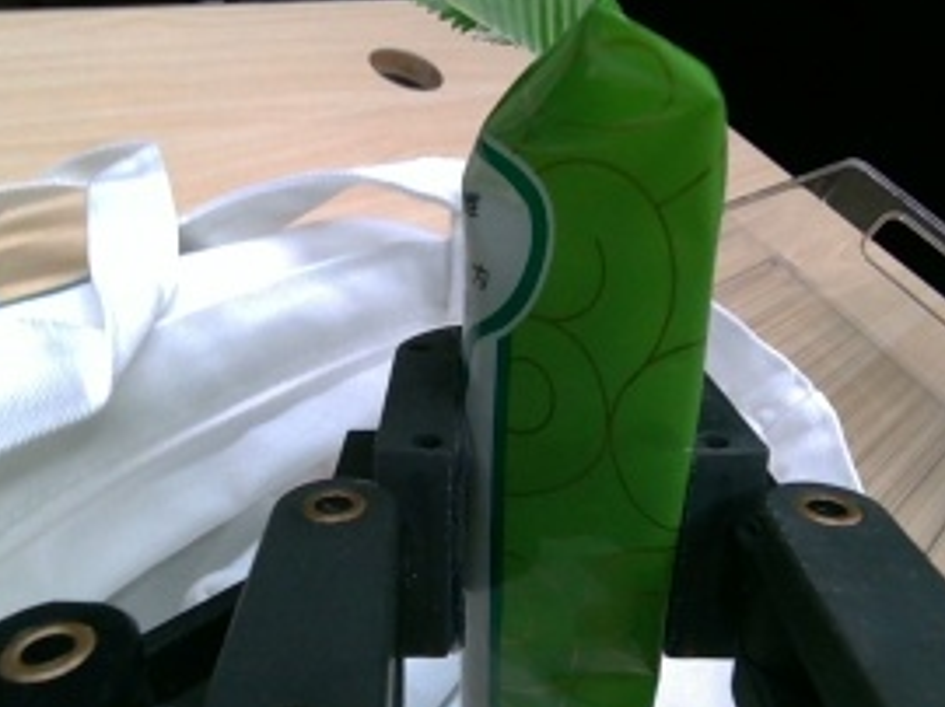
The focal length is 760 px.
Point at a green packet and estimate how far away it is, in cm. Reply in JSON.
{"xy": [603, 145], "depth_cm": 6.8}
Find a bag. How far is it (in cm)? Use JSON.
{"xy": [47, 502], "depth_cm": 16.9}
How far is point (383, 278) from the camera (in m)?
0.226
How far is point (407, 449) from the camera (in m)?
0.082
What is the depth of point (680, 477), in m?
0.080
